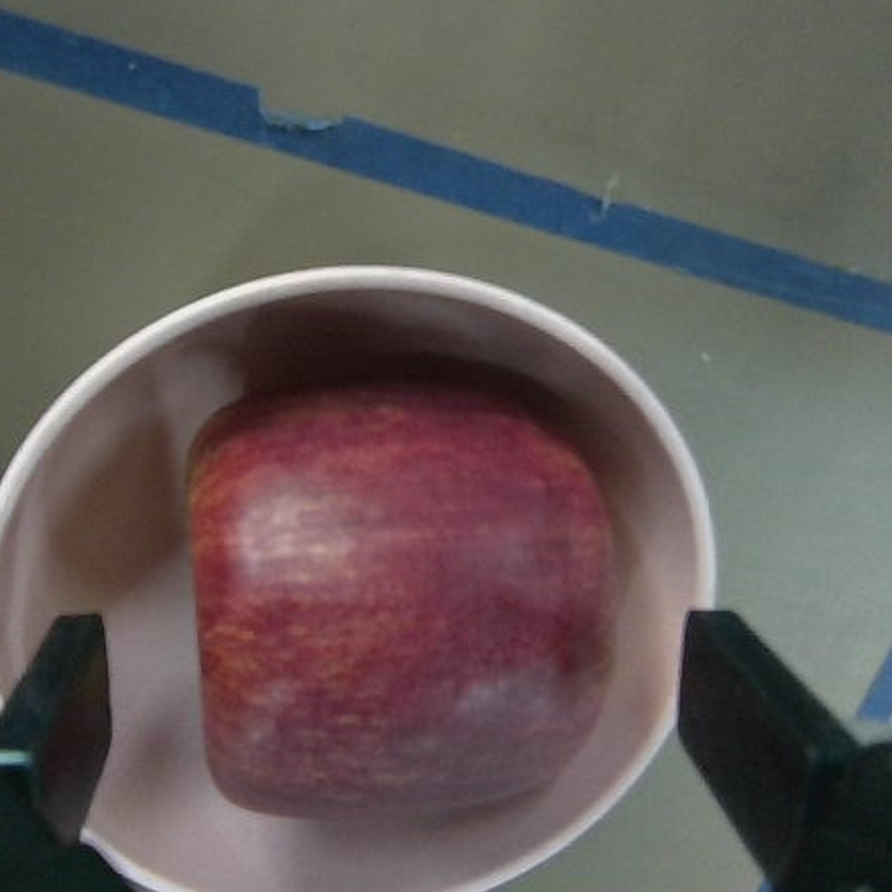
how much do we shift the wrist sideways to center the fingers on the bowl at x=82, y=534
A. left: 5 cm
B. right: 5 cm
Answer:
A
How far off is the apple from the hand's fingertips?
Answer:
3 cm
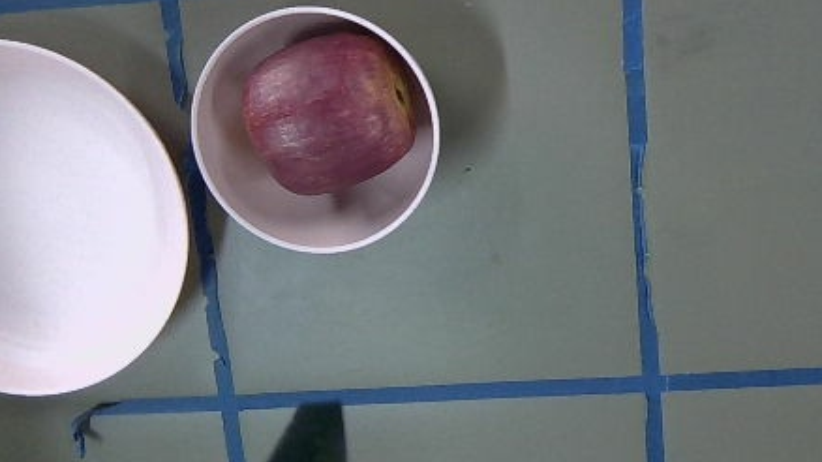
how much do we shift the wrist sideways to center the fingers on the bowl at x=325, y=224
A. left: 12 cm
B. right: 12 cm
Answer:
A
How far off is the apple from the hand's fingertips?
A. 42 cm
B. 65 cm
C. 27 cm
D. 102 cm
Answer:
C
